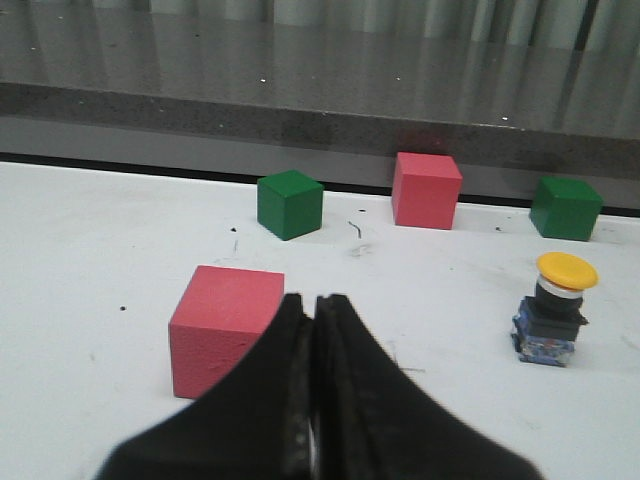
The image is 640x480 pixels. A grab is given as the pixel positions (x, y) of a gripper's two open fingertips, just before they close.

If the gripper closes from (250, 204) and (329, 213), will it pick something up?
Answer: Yes

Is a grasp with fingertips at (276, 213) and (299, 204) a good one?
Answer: No

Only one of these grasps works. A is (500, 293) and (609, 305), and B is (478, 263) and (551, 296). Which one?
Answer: A

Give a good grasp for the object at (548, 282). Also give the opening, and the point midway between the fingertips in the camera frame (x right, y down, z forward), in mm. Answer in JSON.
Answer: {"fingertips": [[511, 284], [603, 318]], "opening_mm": 61, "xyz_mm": [164, 58, 346]}

